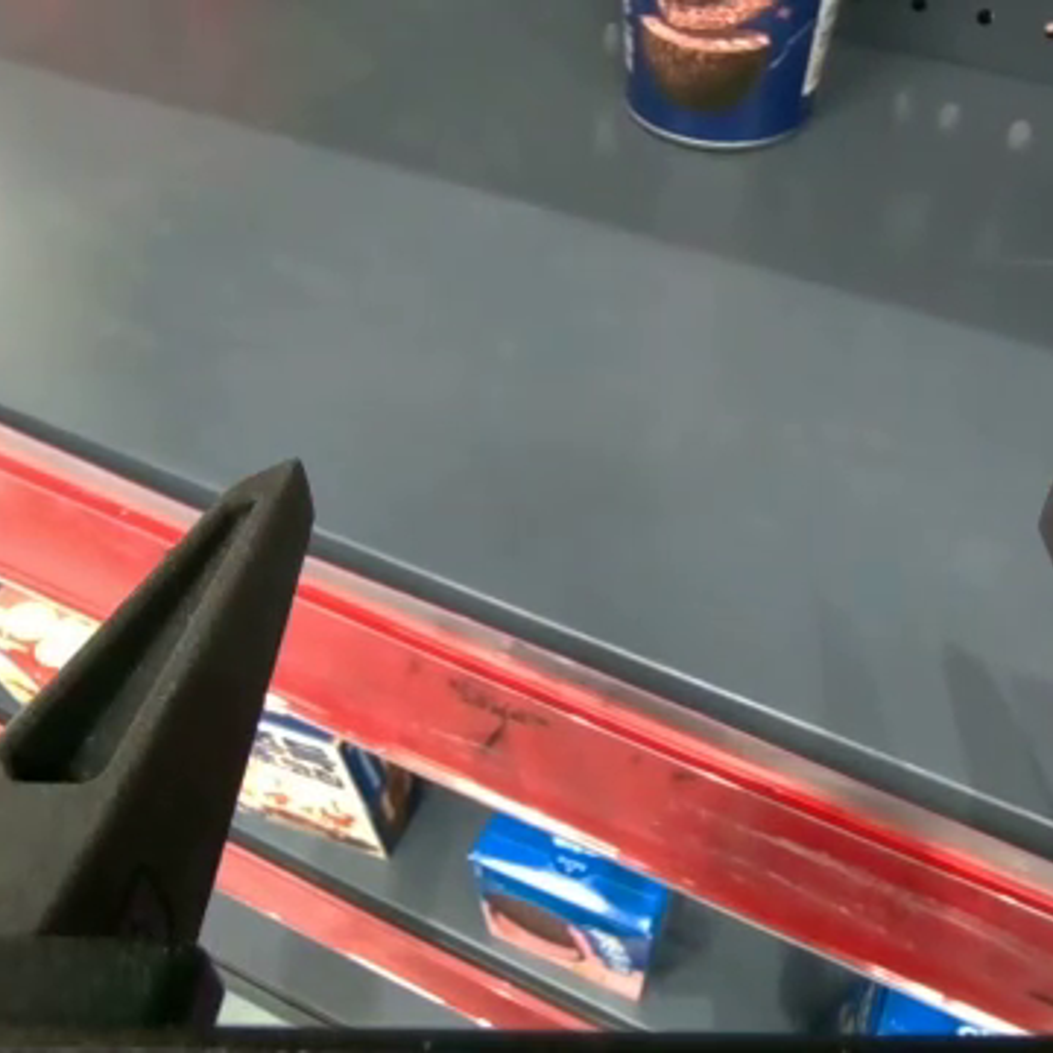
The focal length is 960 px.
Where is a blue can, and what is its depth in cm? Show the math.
Position in the image: (726, 57)
Endpoints: (627, 74), (820, 74)
Apparent size = 820 - 627 = 193 px
Actual size ≈ 6.1 cm
Distance = focal length * actual size / apparent size = 960 * 6.1 / 193 = 30.3 cm
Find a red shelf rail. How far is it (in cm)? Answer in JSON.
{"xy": [928, 905], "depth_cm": 18.4}
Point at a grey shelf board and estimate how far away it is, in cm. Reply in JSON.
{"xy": [682, 390], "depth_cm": 24.4}
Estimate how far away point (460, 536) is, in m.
0.217
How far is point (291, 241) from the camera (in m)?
0.278
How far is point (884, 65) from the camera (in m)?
0.331
